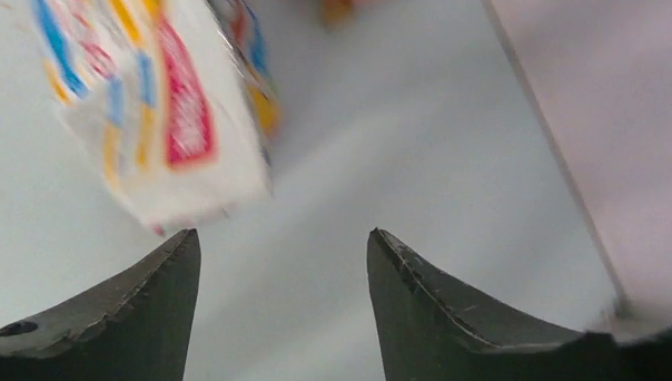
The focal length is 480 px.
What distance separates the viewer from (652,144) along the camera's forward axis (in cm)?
60.6

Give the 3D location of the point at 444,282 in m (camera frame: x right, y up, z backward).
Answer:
(0.022, -0.019, -0.103)

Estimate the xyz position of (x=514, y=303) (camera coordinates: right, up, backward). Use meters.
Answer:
(0.231, -0.147, -0.654)

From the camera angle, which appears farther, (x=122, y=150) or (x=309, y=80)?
(x=309, y=80)

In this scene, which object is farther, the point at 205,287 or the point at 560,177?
the point at 560,177

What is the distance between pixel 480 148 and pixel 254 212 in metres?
0.314

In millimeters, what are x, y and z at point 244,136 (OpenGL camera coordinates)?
(-41, 24, -211)

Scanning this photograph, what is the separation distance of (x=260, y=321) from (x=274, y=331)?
0.019 meters

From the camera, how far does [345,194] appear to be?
21.67 inches

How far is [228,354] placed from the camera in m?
0.485

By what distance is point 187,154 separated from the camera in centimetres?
23.8

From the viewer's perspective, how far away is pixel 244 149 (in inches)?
8.30

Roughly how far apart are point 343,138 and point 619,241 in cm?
44.3

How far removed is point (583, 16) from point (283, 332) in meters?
0.501

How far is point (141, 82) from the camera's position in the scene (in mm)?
265

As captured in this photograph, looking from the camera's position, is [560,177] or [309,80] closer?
[309,80]

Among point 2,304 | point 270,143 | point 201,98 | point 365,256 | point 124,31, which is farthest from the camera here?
point 365,256

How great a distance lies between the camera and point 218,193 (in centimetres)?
22.1

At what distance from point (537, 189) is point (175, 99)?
567 millimetres

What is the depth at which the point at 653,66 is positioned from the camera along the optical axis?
1.828 feet

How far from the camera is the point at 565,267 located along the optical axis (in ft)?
2.288

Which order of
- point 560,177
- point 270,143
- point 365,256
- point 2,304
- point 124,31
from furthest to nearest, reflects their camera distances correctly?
point 560,177
point 365,256
point 270,143
point 2,304
point 124,31

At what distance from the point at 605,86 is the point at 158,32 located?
1.824 feet
